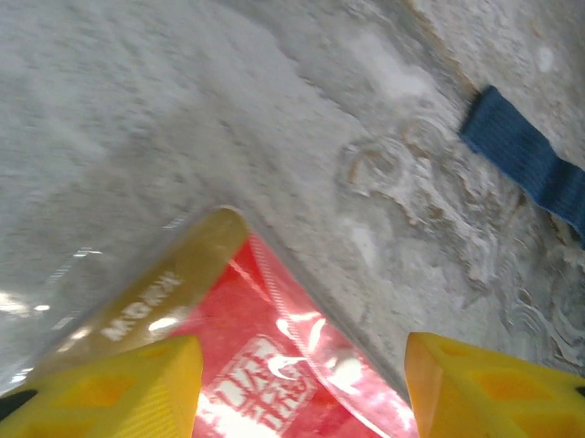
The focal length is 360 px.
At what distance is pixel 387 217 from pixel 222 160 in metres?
0.067

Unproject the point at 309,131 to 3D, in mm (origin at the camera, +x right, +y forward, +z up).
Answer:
(6, 119, 29)

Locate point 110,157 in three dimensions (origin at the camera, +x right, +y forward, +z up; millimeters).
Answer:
(-50, 99, 17)

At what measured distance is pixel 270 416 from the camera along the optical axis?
0.132 m

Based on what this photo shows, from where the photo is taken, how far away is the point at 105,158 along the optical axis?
99 millimetres

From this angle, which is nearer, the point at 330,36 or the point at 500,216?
the point at 330,36

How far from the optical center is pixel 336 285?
0.136 metres

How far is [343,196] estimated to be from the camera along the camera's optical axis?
0.423ft

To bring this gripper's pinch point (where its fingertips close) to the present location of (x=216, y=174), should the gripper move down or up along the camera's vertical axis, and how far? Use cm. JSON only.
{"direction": "up", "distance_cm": 4.8}

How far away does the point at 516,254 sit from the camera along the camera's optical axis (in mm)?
171

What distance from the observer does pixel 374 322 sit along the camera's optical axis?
147 millimetres

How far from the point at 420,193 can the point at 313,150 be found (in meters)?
0.050

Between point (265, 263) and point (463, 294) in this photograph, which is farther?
point (463, 294)

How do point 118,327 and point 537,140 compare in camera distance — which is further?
point 537,140

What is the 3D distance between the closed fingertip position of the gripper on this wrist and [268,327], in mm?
32

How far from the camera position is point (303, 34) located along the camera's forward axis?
0.366 ft

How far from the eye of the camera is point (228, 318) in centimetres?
11.8

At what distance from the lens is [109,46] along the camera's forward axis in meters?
0.094

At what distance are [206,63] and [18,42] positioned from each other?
1.78 inches

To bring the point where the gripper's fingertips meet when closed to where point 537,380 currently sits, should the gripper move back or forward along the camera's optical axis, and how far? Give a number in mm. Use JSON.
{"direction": "back", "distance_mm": 27}

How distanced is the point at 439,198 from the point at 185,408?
11.8cm

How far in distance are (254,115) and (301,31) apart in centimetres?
3.0

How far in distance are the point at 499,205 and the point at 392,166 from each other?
0.062 meters

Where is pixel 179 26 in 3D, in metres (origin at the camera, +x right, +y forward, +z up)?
(-0.031, 0.099, 0.054)

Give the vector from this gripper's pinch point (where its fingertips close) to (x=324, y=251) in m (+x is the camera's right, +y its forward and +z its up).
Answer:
(0.010, 0.038, 0.023)
